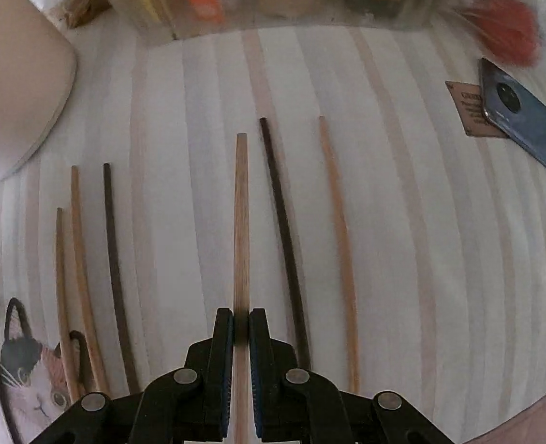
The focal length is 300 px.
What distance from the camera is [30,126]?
0.537 ft

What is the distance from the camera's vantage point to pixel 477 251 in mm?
172

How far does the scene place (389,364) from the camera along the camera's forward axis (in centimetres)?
16.2

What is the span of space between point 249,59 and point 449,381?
10.55 inches

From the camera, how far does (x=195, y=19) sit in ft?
0.62

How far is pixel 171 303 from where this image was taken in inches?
6.62

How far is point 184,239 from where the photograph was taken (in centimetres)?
17.4

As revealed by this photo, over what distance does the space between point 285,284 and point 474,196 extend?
149 millimetres

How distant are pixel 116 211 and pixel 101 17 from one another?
0.21 m

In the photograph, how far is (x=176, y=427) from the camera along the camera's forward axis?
0.182 feet

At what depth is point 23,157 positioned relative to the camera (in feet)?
0.57

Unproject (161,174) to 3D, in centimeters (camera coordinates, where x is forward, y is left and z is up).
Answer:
(18.1, 7.1, 3.1)

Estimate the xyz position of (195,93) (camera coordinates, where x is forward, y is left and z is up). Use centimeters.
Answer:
(18.9, 5.2, 9.0)

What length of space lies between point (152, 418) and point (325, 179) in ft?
0.52

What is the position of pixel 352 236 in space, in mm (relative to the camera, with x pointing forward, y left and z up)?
(175, -48, -8)

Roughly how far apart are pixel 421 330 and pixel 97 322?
21.4 cm

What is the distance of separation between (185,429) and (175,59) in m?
0.23

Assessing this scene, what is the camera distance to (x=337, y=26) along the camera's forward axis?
7.93 inches
